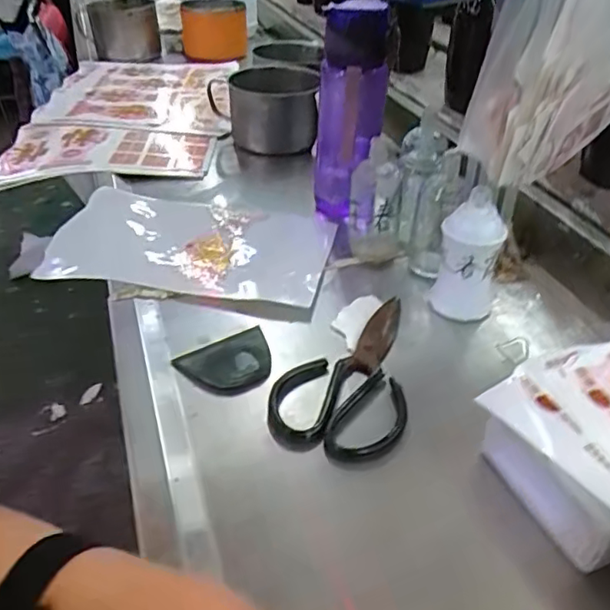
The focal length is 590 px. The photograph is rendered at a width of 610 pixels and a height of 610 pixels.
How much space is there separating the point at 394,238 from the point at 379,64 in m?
0.17

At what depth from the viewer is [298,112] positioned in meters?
0.76

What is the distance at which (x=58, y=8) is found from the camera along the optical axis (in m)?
1.28

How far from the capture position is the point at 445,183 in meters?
0.56

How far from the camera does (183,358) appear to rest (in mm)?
491

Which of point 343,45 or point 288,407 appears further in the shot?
point 343,45

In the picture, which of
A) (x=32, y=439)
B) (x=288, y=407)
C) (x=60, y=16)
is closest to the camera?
(x=288, y=407)

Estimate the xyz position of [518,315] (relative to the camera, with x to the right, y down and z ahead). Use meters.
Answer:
(0.200, 0.010, 0.550)

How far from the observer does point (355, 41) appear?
0.56m

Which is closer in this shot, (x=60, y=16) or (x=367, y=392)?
(x=367, y=392)

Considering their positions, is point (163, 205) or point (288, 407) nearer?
point (288, 407)

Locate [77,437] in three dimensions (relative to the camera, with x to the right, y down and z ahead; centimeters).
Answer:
(-43.2, 25.2, 111.5)

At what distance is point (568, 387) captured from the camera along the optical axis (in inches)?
15.26

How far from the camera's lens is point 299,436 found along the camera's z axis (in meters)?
0.43

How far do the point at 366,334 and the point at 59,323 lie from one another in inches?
49.69

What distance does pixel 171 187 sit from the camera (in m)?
0.73

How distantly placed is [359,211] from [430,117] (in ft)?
0.47

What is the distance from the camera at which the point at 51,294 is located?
1496mm

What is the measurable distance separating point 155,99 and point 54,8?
0.65m

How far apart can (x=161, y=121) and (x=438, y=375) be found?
0.56 m

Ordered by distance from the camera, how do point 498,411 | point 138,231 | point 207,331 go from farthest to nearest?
point 138,231, point 207,331, point 498,411

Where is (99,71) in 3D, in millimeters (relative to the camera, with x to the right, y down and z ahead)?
(-341, -387, 971)

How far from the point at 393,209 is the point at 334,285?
0.325 ft
